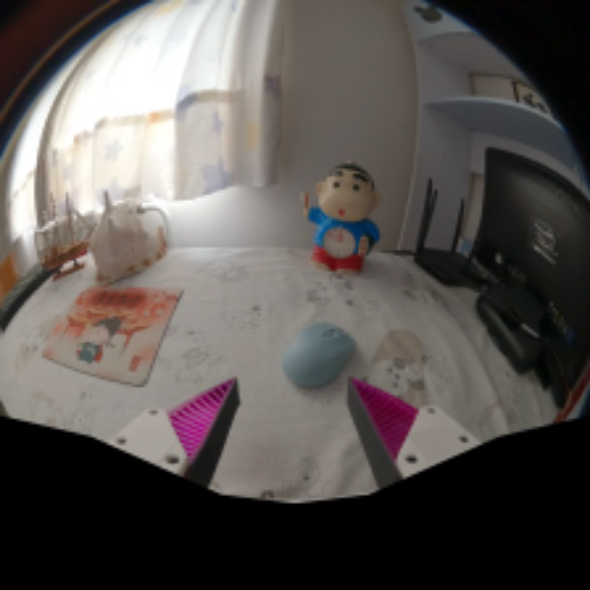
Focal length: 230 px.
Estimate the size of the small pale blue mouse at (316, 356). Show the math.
Physical span: about 7.9 cm
Edges: (293, 380), (343, 330)
Span in the image = sqrt((343 - 293)^2 + (380 - 330)^2) = 71 px
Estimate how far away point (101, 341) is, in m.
0.242
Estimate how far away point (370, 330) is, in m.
0.325
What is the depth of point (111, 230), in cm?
32.2
